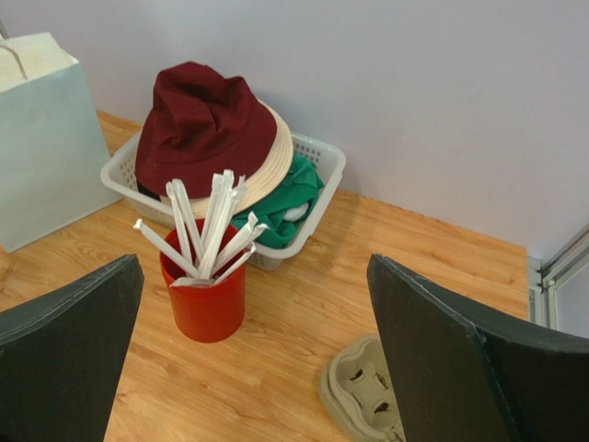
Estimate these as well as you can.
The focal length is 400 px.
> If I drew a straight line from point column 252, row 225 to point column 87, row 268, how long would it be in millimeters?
about 334 millimeters
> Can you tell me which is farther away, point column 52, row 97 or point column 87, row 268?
point column 87, row 268
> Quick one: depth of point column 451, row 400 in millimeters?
about 91 millimeters
